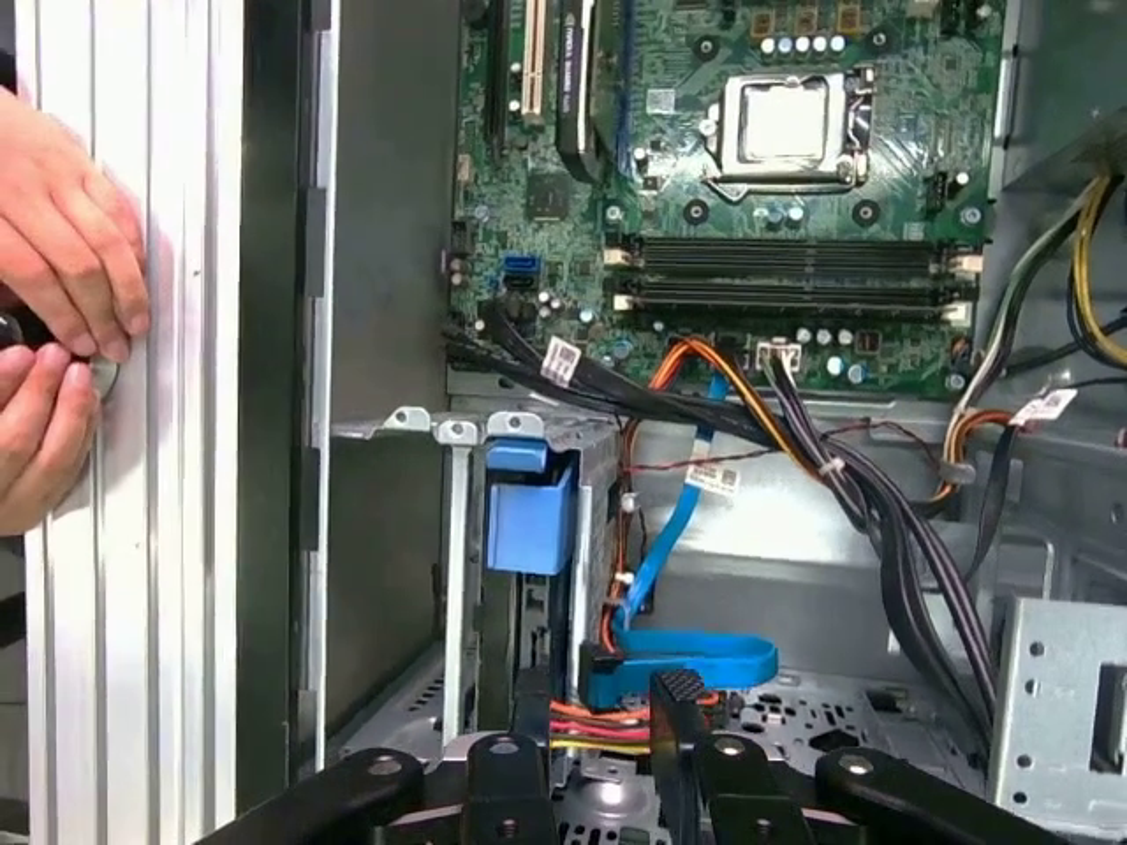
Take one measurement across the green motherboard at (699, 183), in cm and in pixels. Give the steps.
True size: about 24.4 cm
Edges: (457, 168), (987, 202)
Apparent size = sqrt((987 - 457)^2 + (202 - 168)^2) = 531 px
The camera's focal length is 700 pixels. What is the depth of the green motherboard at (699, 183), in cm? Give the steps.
Depth = focal length * true size / apparent size = 700 * 24.4 / 531 = 32.2 cm
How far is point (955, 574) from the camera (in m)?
0.243
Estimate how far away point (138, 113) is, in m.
0.412
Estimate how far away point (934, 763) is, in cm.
28.9
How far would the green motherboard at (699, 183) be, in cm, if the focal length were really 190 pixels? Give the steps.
Depth = focal length * true size / apparent size = 190 * 24.4 / 531 = 8.7 cm
